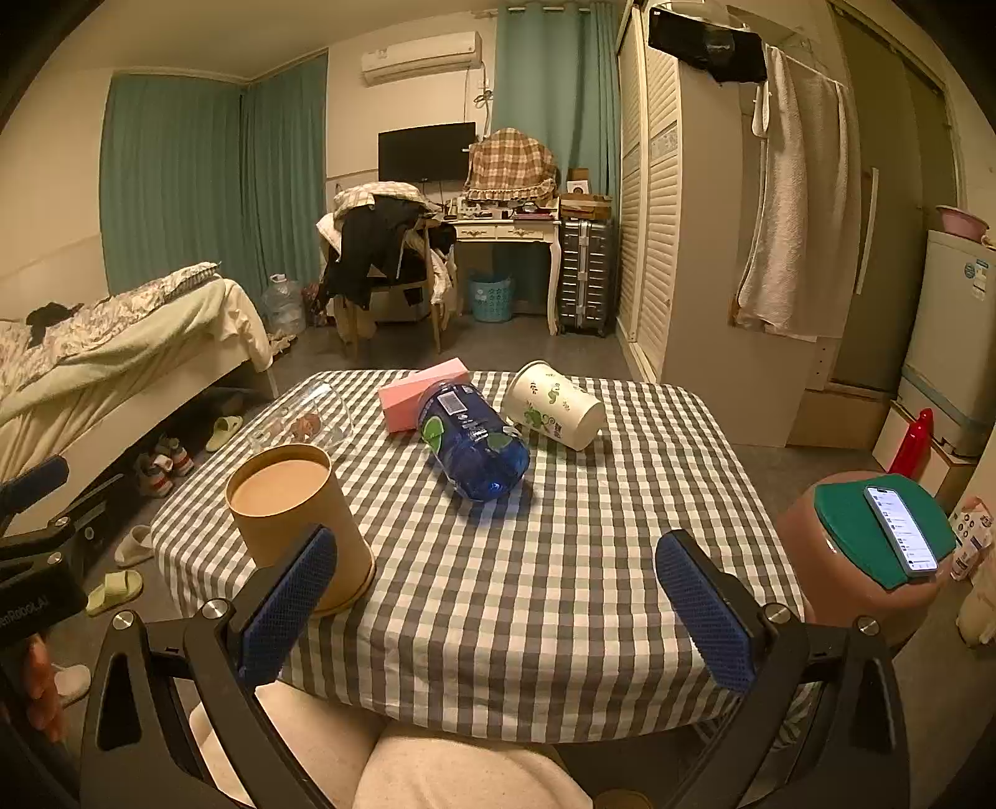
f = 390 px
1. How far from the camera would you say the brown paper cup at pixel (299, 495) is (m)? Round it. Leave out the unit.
0.19
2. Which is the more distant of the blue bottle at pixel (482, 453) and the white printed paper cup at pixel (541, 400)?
white printed paper cup
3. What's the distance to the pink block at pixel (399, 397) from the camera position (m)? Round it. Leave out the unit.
0.38
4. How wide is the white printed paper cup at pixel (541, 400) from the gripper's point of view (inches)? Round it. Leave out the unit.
2
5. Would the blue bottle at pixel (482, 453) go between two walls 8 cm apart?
Yes
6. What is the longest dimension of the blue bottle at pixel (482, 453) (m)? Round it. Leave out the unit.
0.12
